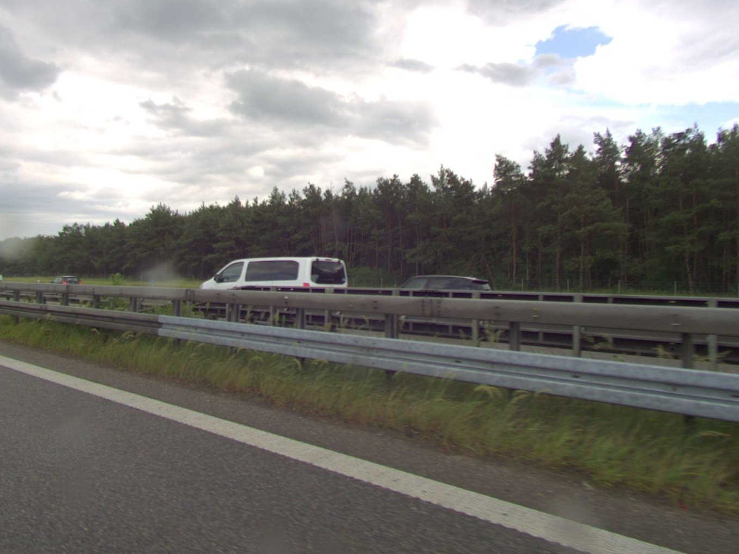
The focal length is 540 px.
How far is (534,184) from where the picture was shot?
50.6 m

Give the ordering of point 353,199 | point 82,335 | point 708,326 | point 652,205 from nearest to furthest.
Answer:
1. point 708,326
2. point 82,335
3. point 652,205
4. point 353,199

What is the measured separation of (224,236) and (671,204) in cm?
5265

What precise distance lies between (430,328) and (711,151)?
54084 millimetres

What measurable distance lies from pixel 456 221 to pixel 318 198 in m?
18.9

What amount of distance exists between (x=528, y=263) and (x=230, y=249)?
40024 mm

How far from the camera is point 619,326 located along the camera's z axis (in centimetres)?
444

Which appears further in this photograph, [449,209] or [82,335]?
[449,209]

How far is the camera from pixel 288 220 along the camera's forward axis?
2826 inches

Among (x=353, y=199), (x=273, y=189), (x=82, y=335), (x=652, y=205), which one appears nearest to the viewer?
(x=82, y=335)

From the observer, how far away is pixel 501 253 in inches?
2318

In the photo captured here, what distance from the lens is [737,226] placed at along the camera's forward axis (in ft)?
145

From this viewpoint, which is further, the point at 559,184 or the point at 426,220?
the point at 426,220

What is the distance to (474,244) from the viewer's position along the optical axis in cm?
5806

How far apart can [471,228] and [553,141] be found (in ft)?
32.9

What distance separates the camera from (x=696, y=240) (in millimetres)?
43308

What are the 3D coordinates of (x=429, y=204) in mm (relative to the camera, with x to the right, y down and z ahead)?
(5625, -6893, 53373)

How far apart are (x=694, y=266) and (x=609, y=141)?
48.1 feet

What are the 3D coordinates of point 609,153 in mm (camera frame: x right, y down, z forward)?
(22268, -11344, 53712)

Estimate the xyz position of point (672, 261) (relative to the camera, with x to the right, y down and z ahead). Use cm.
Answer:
(2511, -130, 4891)

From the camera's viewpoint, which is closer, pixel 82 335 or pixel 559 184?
pixel 82 335

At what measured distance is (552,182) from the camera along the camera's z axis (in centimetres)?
5128

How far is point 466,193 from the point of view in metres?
54.8
